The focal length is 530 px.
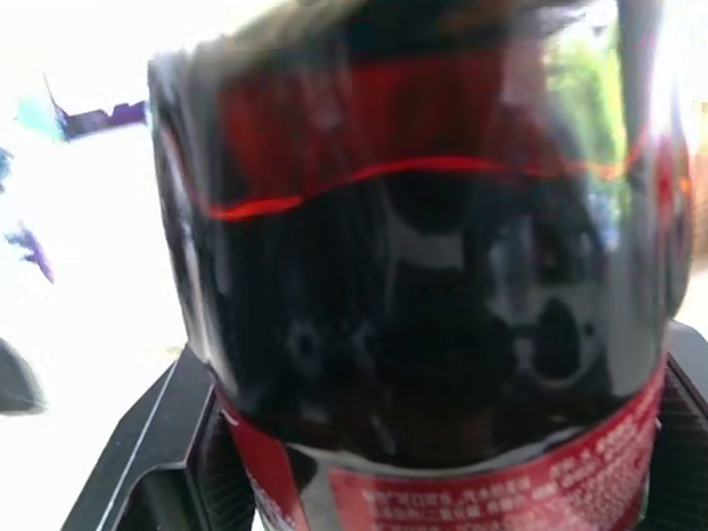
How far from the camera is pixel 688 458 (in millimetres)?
60

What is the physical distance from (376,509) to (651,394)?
3.2 centimetres

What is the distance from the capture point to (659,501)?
0.212 feet

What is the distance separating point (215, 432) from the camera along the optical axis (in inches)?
2.43

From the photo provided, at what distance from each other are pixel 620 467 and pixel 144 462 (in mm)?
52

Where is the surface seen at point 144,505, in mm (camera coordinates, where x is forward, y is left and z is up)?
(55, 22, -26)

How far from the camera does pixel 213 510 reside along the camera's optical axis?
61mm

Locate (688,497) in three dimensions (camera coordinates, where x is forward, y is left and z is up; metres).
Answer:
(0.060, -0.039, -0.027)

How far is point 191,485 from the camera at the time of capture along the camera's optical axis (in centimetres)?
5.7

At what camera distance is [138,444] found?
0.058 meters

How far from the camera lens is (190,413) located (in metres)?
0.062

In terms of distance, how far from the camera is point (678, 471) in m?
0.062

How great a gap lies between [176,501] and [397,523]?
2.5 centimetres

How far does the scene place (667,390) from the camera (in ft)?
0.210

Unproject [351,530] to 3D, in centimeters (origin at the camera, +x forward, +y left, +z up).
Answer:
(5.5, 0.0, -2.8)
